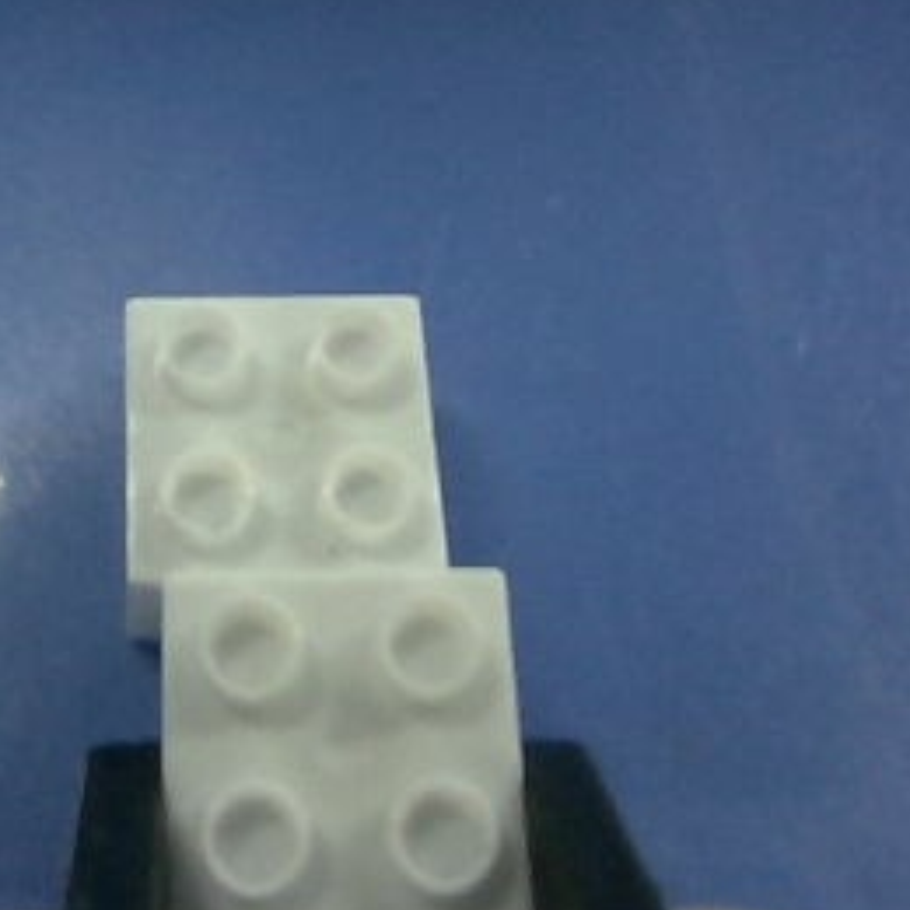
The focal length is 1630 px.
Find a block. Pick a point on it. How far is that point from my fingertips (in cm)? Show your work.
Where the fingertips would meet: pixel (336, 845), depth ~ 16.0 cm
Block: pixel (337, 705), depth ~ 14.5 cm
Ahead = object depth - fingertip depth = 14.5 - 16.0 = -1.5 cm
Right of the fingertips ~ -0.1 cm
Down from the fingertips ~ -1.8 cm
Total distance = sqrt(ahead**2 + right**2 + down**2) = sqrt((-1.5)**2 + (-0.1)**2 + (-1.8)**2) = 2.3 cm
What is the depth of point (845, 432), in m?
0.193
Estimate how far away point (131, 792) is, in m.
0.145
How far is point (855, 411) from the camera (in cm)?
19.4
